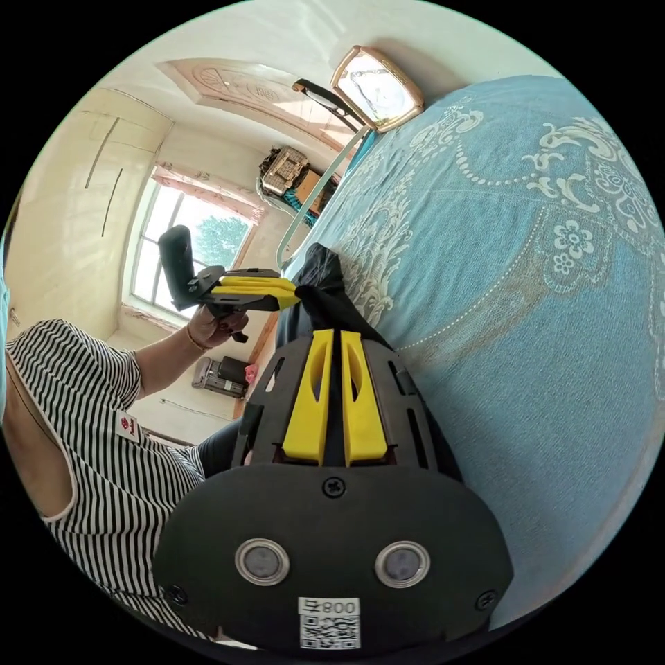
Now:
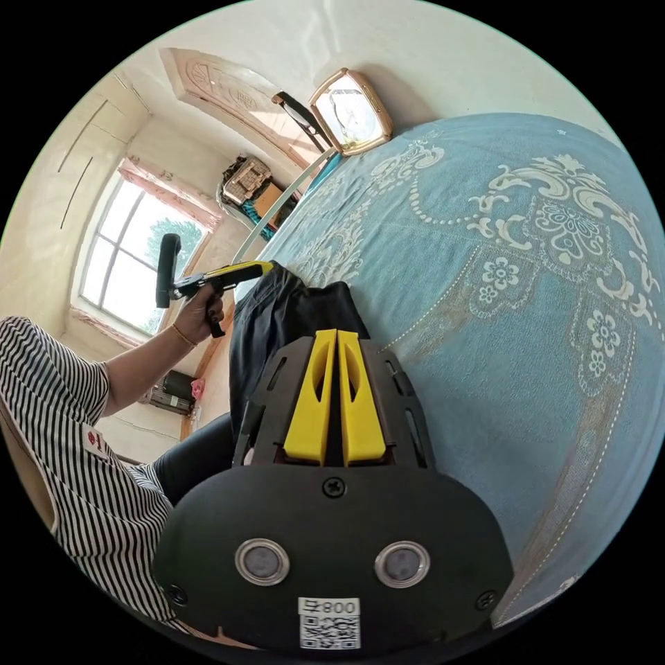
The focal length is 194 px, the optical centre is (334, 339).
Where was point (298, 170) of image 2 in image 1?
[334, 153]
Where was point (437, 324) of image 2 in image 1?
[507, 300]
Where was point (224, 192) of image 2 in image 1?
[263, 185]
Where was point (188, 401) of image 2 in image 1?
[242, 385]
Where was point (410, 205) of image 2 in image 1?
[459, 169]
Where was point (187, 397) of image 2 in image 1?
[241, 381]
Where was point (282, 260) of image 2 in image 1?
[326, 242]
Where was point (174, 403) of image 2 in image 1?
[228, 387]
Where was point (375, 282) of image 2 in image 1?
[429, 254]
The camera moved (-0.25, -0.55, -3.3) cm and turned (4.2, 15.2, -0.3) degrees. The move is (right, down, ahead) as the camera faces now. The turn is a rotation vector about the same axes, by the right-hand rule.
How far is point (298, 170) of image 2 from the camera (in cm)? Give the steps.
Same point in image 1: (334, 153)
Lens distortion: too large to triangulate
Depth by eye ~ 170.0 cm
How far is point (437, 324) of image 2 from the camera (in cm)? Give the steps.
Same point in image 1: (507, 300)
Lens distortion: too large to triangulate
Depth by eye ~ 19.3 cm
